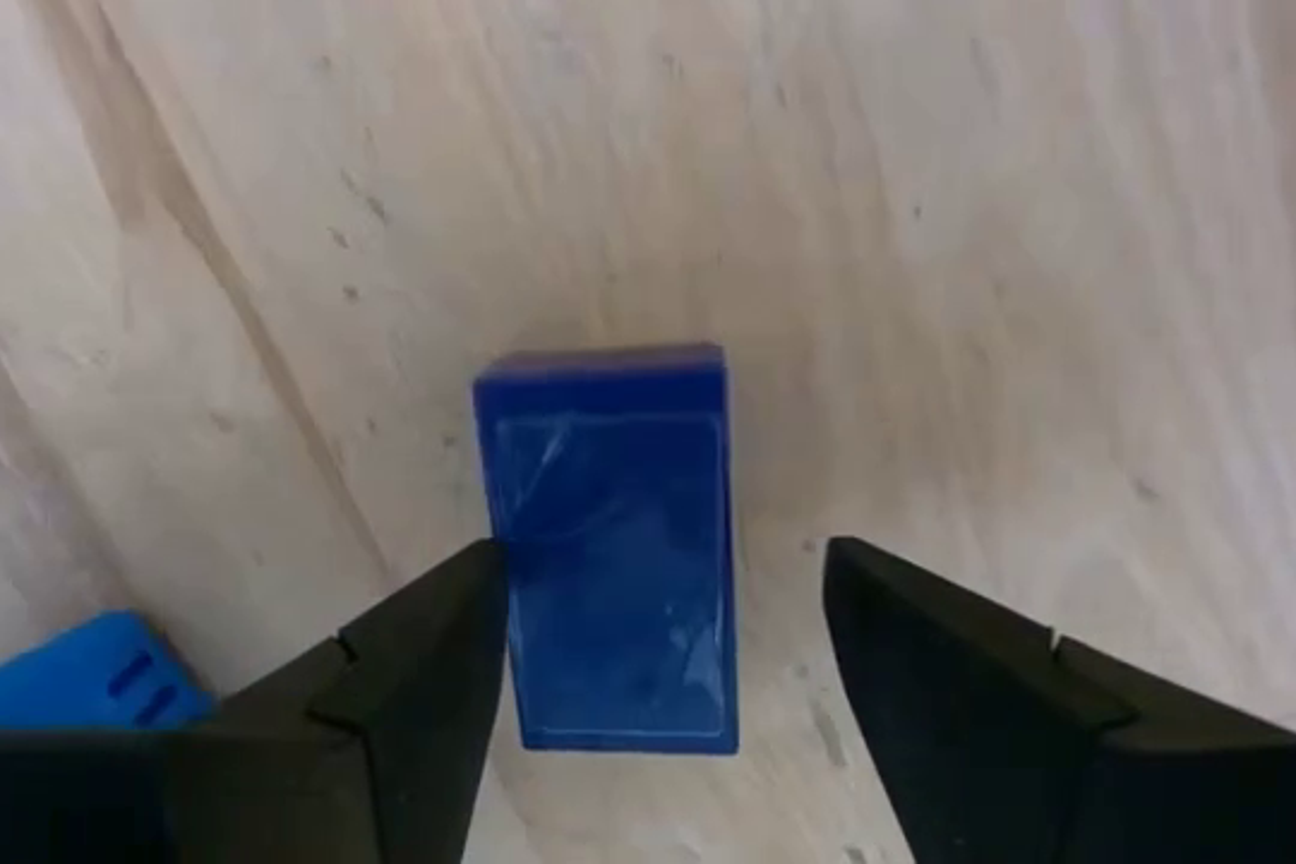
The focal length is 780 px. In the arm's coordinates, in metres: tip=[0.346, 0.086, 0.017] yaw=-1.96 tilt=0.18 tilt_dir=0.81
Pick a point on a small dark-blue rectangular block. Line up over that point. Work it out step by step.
Small dark-blue rectangular block: pixel (603, 421)
Spot straight below the gripper: (664, 570)
Gap right in the picture ≈ -0.009 m
Gap up in the picture ≈ 0.022 m
Picture right, in the arm's axes = (cos(yaw), sin(yaw)) = (cos(-1.96), sin(-1.96)) = (-0.379, -0.925)
Picture up, in the arm's axes = (-sin(yaw), cos(yaw)) = (0.925, -0.379)
Move = gap right · picture right + gap up · picture up = -0.009 · (-0.379, -0.925) + 0.022 · (0.925, -0.379) = (0.024, 0.000) m
New position = tip + move = (0.346, 0.086) + (0.024, 0.000) = (0.370, 0.086) m
Length of the move = √(0.024² + 0.000²) = 0.024 m
Lined up already (within 0.02 m)? 0.024 ≥ 0.02, so no
